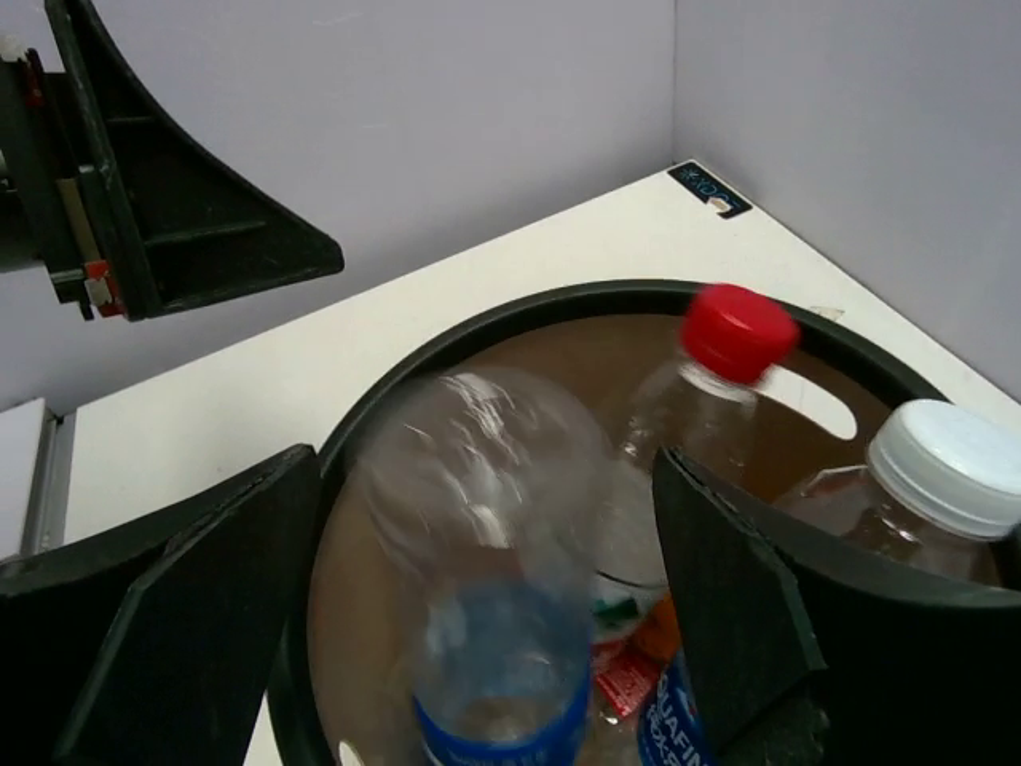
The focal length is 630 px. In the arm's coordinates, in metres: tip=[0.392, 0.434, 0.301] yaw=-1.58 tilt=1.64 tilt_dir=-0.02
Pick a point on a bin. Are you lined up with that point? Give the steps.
Bin: at (594, 335)
Going straight down, the gripper lands at: (573, 756)
Error right in the image ≈ 0.031 m
Error up in the image ≈ 0.086 m
Image right, in the arm's axes = (cos(yaw), sin(yaw)) = (cos(-1.58), sin(-1.58)) = (-0.009, -1.000)
Image up, in the arm's axes = (-sin(yaw), cos(yaw)) = (1.000, -0.009)
Move = error right × image right + error up × image up = 0.031 × (-0.009, -1.000) + 0.086 × (1.000, -0.009) = (0.086, -0.032) m
Target = tip + move = (0.392, 0.434) + (0.086, -0.032) = (0.478, 0.402) m
Length of the move = √(0.086² + (-0.032)²) = 0.092 m
Lined up (within 0.02 m)? 0.092 ≥ 0.02, so no
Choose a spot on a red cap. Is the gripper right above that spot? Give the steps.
Red cap: at (736, 331)
Going straight down, the gripper lands at: (573, 756)
Error right in the image ≈ 0.069 m
Error up in the image ≈ 0.043 m
Image right, in the arm's axes = (cos(yaw), sin(yaw)) = (cos(-1.58), sin(-1.58)) = (-0.009, -1.000)
Image up, in the arm's axes = (-sin(yaw), cos(yaw)) = (1.000, -0.009)
Move = error right × image right + error up × image up = 0.069 × (-0.009, -1.000) + 0.043 × (1.000, -0.009) = (0.042, -0.069) m
Target = tip + move = (0.392, 0.434) + (0.042, -0.069) = (0.434, 0.365) m
Length of the move = √(0.042² + (-0.069)²) = 0.081 m
Lined up (within 0.02 m)? 0.081 ≥ 0.02, so no
